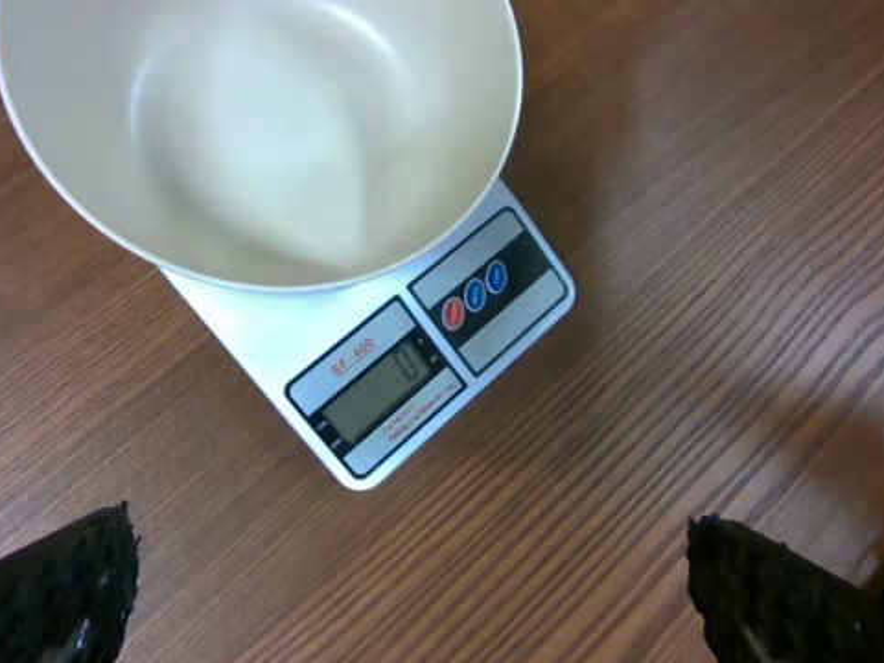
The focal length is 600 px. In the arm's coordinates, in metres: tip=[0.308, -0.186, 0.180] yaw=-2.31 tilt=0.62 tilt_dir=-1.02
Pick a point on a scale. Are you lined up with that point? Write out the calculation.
Scale: pixel (371, 356)
Going straight down, the gripper lands at: (346, 462)
Offset right in the image ≈ 0.009 m
Offset up in the image ≈ 0.048 m
Image right, in the arm's axes = (cos(yaw), sin(yaw)) = (cos(-2.31), sin(-2.31)) = (-0.674, -0.739)
Image up, in the arm's axes = (-sin(yaw), cos(yaw)) = (0.739, -0.674)
Move = offset right × image right + offset up × image up = 0.009 × (-0.674, -0.739) + 0.048 × (0.739, -0.674) = (0.029, -0.039) m
Target = tip + move = (0.308, -0.186) + (0.029, -0.039) = (0.337, -0.225) m
Distance to move = √(0.029² + (-0.039)²) = 0.049 m
Lined up (within 0.02 m)? 0.049 ≥ 0.02, so no
